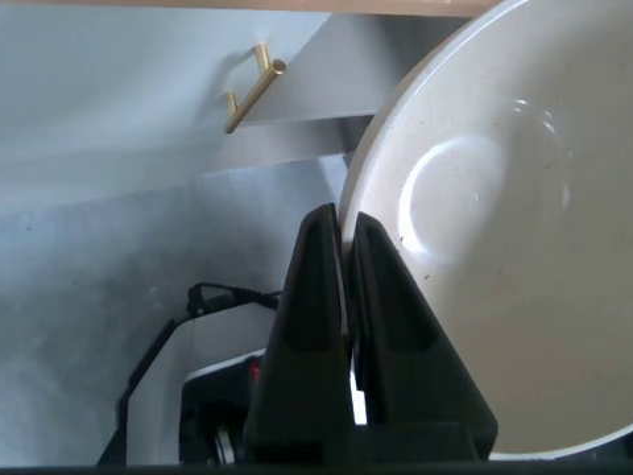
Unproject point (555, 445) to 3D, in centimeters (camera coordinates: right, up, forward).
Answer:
(7.7, -6.7, 13.7)

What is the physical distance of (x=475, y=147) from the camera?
0.515 feet

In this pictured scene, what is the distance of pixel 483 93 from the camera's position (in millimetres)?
142

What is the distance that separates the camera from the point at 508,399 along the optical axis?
0.149m

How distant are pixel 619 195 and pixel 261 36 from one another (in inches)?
8.76

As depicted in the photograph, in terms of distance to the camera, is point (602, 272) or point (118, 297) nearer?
point (602, 272)

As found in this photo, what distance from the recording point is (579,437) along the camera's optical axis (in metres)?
0.140

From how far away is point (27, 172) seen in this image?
47.0cm

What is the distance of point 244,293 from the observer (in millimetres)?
783

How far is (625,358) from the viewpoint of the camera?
0.151 meters

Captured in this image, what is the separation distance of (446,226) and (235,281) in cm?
86.0

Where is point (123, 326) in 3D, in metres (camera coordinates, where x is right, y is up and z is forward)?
(-0.394, -0.182, 0.870)

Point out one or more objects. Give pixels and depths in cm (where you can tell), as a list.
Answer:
- bowl [549, 224]: 16.7 cm
- brass handle [260, 93]

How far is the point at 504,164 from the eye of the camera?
0.162 meters

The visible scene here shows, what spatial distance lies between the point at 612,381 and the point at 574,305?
2.9 centimetres

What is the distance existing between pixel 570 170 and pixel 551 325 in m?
0.059

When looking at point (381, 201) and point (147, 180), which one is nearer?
point (381, 201)

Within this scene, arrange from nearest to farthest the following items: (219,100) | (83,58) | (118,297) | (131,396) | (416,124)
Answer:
(416,124), (83,58), (219,100), (131,396), (118,297)
